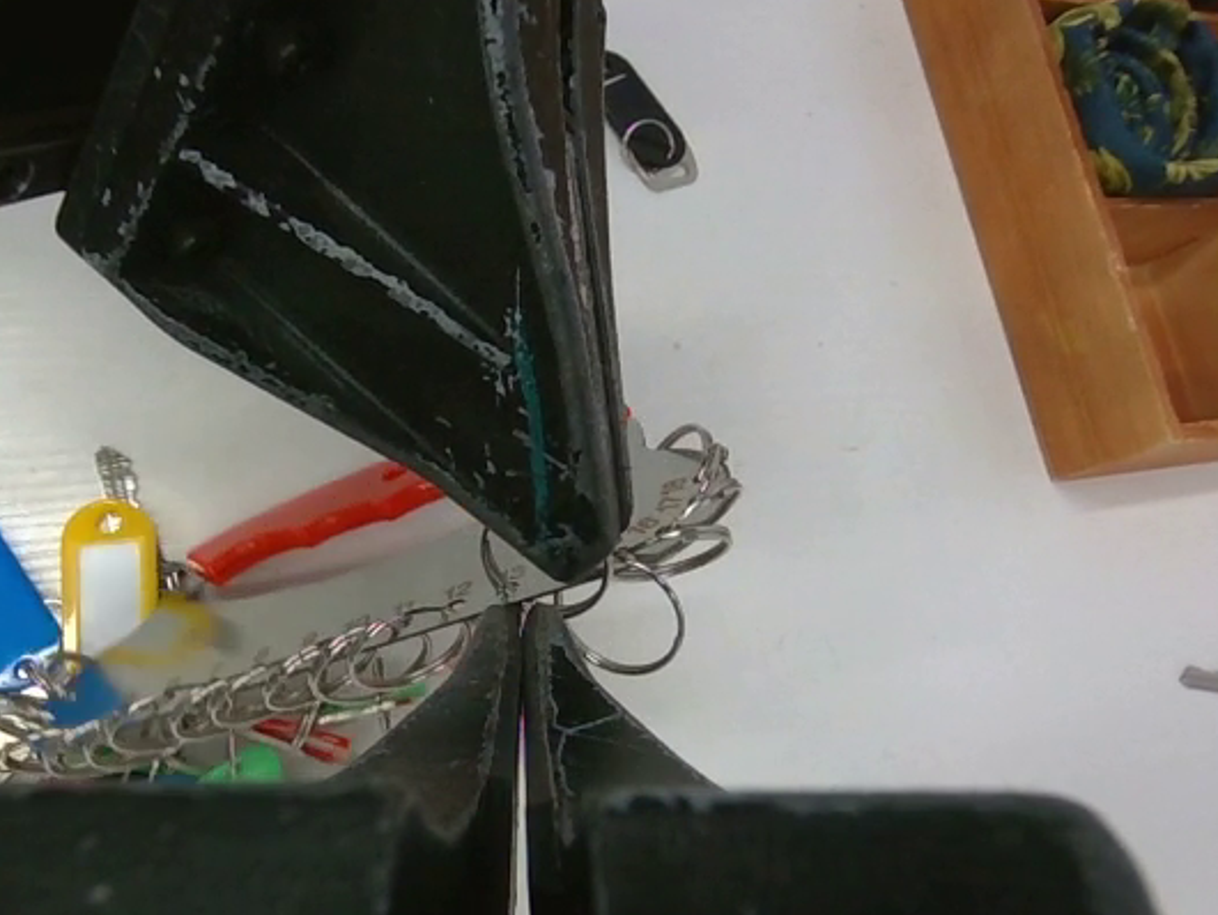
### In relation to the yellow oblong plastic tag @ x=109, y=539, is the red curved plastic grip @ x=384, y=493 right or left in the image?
right

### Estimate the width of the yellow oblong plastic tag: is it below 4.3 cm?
yes

